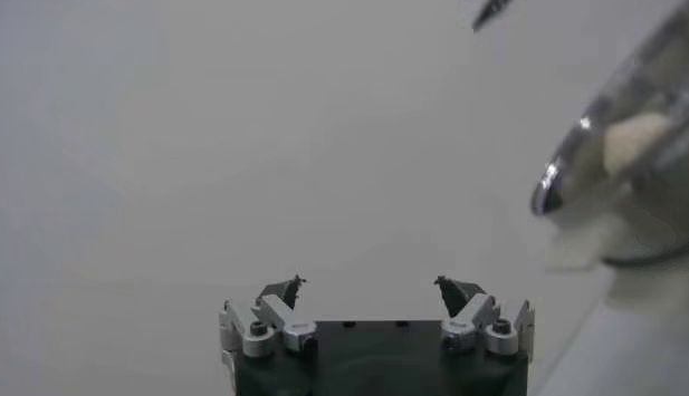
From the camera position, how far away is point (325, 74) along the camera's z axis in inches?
24.92

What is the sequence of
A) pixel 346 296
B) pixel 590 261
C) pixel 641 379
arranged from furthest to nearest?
pixel 346 296, pixel 641 379, pixel 590 261

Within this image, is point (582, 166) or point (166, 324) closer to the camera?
point (582, 166)

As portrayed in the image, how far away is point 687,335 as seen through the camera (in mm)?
394

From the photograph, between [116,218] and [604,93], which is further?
[116,218]

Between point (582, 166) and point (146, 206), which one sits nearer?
point (582, 166)

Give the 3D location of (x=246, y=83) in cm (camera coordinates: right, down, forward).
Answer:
(-17.0, -19.9, 63.9)

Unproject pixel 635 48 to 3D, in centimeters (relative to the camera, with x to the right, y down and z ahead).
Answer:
(48.3, -24.7, 59.5)

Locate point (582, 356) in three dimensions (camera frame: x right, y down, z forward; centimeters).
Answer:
(34.7, 23.1, 52.3)

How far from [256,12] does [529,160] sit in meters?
0.532

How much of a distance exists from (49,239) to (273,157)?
41.2cm

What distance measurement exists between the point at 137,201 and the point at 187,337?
245 millimetres

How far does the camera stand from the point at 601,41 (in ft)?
1.978

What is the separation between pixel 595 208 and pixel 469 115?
378 mm

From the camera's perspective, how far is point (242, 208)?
623 millimetres

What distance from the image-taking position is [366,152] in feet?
2.028

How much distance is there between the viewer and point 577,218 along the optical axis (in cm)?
28.1

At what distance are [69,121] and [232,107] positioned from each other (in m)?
0.283

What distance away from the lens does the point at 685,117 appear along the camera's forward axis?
207 mm

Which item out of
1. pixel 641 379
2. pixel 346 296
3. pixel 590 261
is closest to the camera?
pixel 590 261

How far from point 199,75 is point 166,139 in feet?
0.412

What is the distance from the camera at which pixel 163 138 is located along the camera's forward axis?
637 mm

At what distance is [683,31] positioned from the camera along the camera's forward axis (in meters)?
0.371
